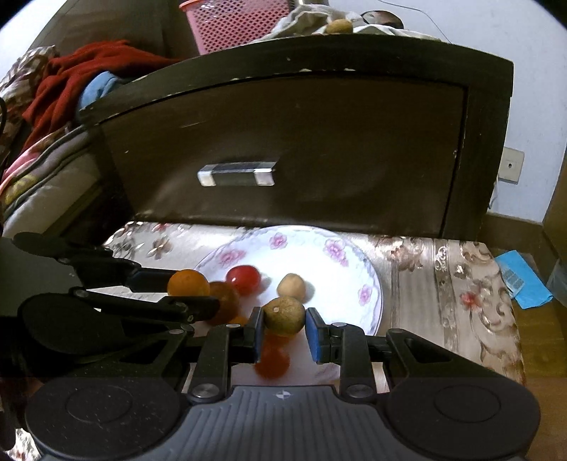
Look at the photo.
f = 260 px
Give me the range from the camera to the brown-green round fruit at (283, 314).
Looks like 13.0 centimetres.
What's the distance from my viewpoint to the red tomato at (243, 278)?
23.9 centimetres or so.
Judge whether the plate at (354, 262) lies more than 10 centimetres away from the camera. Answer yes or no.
Yes.
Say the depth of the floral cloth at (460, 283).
The depth is 21.7 centimetres.
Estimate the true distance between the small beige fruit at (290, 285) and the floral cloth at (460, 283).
I get 17.0 centimetres.
